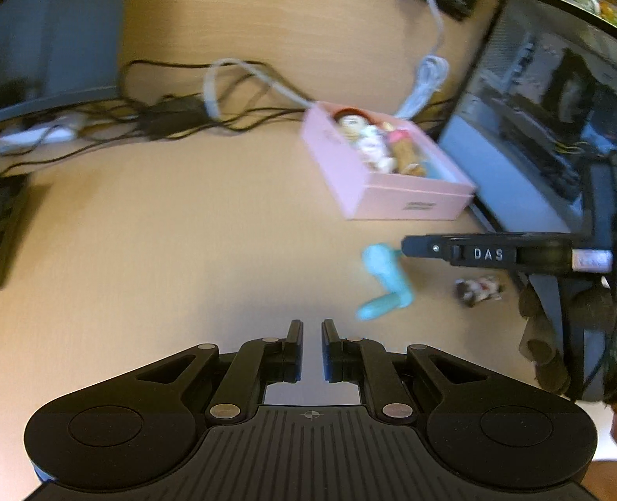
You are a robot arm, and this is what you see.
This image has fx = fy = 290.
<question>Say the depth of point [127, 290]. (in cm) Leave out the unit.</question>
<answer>20.6</answer>
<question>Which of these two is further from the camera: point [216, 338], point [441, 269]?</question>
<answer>point [441, 269]</answer>
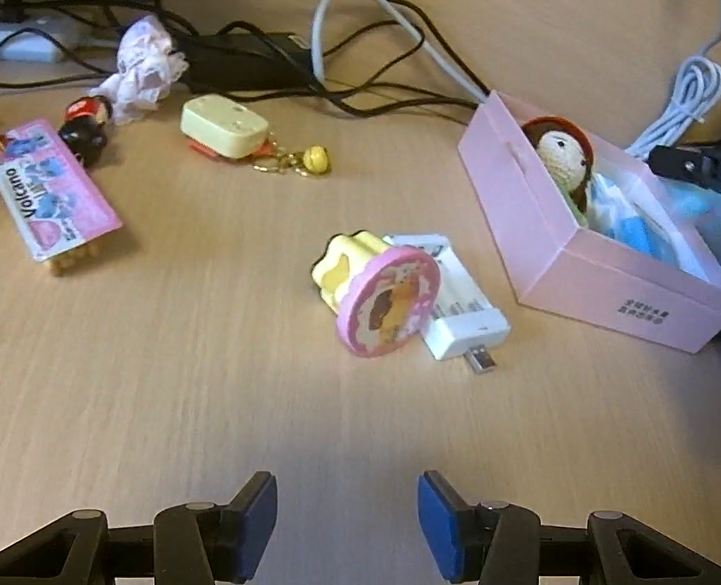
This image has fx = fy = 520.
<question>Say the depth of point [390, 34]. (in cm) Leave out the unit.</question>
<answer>44.0</answer>
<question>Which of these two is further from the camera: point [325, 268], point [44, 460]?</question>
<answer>point [325, 268]</answer>
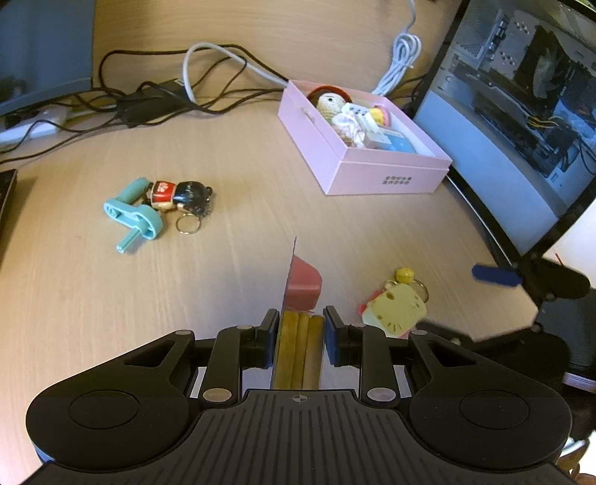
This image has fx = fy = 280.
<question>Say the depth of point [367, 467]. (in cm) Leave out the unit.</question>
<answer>3.9</answer>
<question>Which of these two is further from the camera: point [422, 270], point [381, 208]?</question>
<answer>point [381, 208]</answer>
